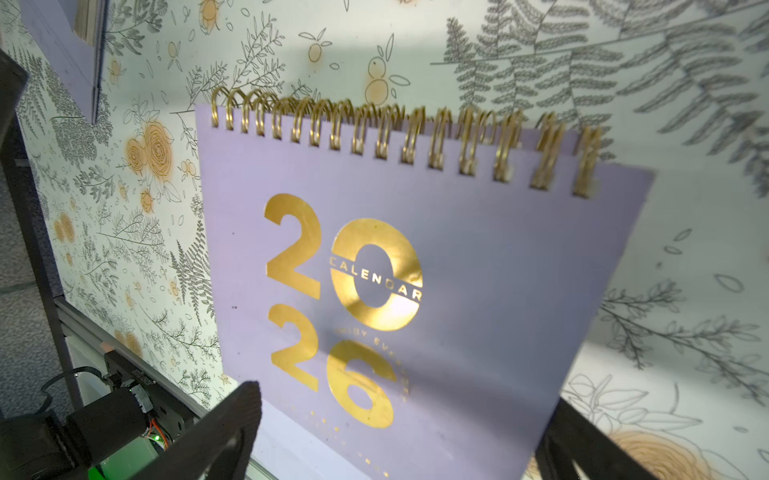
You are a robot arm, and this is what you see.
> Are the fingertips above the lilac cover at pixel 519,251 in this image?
no
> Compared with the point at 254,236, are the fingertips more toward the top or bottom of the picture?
bottom
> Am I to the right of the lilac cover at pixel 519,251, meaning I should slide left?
no
